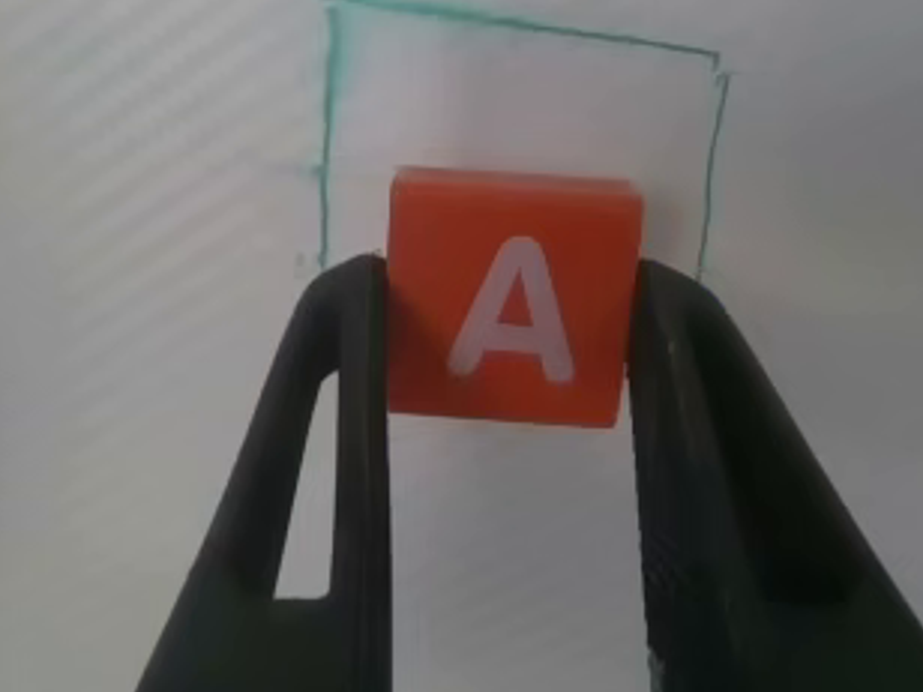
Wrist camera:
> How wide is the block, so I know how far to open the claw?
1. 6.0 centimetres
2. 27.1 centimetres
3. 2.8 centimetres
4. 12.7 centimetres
3
